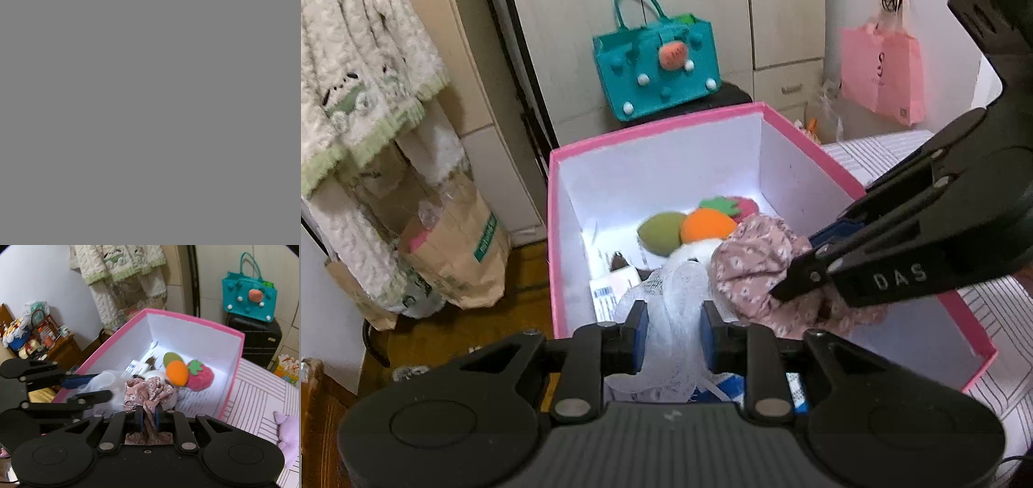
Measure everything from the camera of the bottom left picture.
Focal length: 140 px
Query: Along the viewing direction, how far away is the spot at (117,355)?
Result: Roughly 25.7 centimetres.
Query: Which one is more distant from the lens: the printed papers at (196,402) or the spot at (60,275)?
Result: The spot at (60,275).
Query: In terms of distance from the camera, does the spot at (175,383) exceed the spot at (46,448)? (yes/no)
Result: Yes.
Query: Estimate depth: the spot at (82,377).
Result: Roughly 16.2 centimetres.
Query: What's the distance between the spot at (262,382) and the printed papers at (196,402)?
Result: Roughly 16.7 centimetres.
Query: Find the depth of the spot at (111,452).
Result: Roughly 5.2 centimetres.
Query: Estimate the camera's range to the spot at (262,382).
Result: Roughly 22.8 centimetres.
